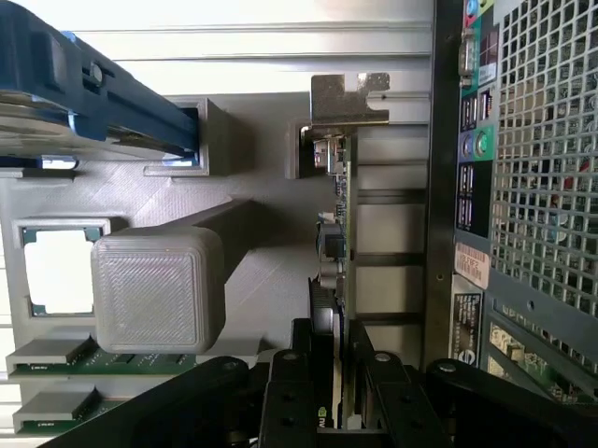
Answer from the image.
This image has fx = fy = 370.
Q1. Which object has the greater depth, the spot at (337, 272) or the spot at (164, 364)? Reply in plain English.
A1. Farther: the spot at (164, 364)

Q2. camera to the spot at (117, 114) distance pls
Answer in metres. Reply in plain English.
A2. Maybe 0.107 m.

Q3. Is the spot at (465, 61) at a shallower depth than the spot at (281, 259)? Write 1 for yes and 0 for no.
A3. 1

Q4. Quick one: depth of the spot at (456, 339), in metres? Reply in plain English.
A4. Around 0.220 m.

Q5. How far does the camera sit from the spot at (207, 394), in metres? Reply in plain English.
A5. Depth: 0.090 m.

Q6. What's the 3D distance the spot at (456, 339) to the spot at (207, 394), in metres? Reply in plain English.
A6. About 0.177 m.

